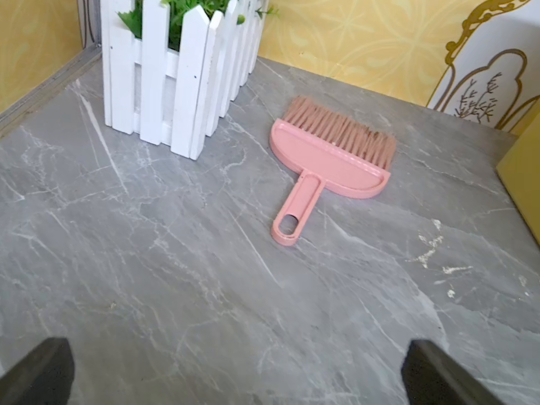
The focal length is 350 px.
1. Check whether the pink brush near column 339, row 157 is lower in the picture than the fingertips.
no
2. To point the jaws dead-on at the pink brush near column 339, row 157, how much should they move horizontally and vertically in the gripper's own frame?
right by 10.5 cm / down by 6.6 cm
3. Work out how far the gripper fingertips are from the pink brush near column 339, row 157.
~27.6 cm
